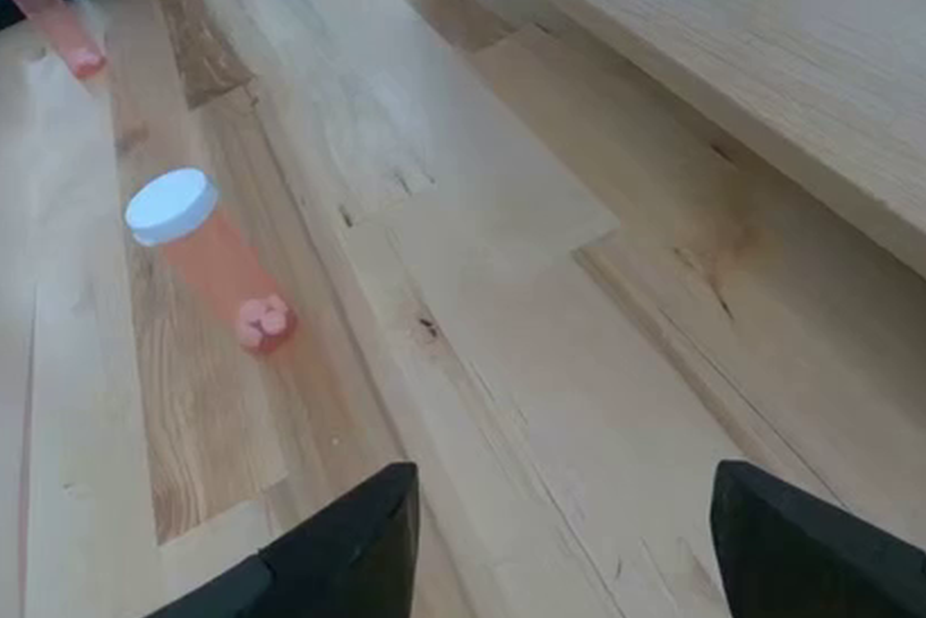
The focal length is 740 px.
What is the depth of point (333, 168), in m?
0.321
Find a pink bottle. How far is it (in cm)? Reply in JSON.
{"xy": [179, 225], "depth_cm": 21.6}
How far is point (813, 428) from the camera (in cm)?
18.5
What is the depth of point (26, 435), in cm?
26.8
